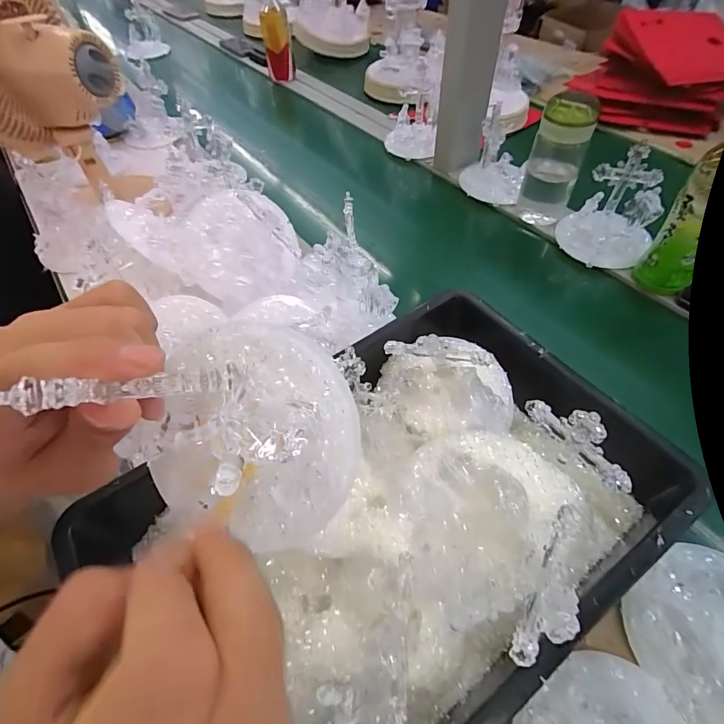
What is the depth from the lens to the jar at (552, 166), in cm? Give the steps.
Edge pixels: (579, 92), (535, 224)
Actual size across the line of sight: about 20.2 cm
Apparent size = sqrt((579 - 535)^2 + (224 - 92)^2) = 139 px
Focal length: about 410 px
Depth = focal length * actual size / apparent size = 410 * 20.2 / 139 = 59.6 cm
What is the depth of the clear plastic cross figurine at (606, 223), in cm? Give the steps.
Edge pixels: (649, 147), (574, 260)
Actual size across the line of sight: about 18.8 cm
Apparent size = sqrt((649 - 574)^2 + (260 - 147)^2) = 136 px
Depth = focal length * actual size / apparent size = 410 * 18.8 / 136 = 56.7 cm
